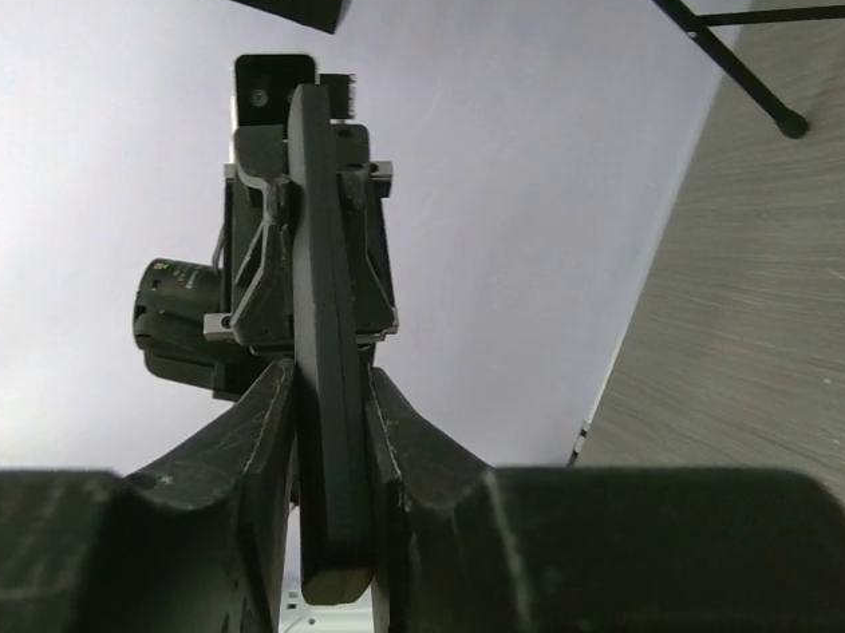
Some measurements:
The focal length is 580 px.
### Teleop check — nudging the hand 0.7 centimetres forward, would it still be short of the remote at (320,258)? (Y/N)
Y

### Is the gripper pointing at the remote tightly enough, meaning within 4 centimetres? (Y/N)
Y

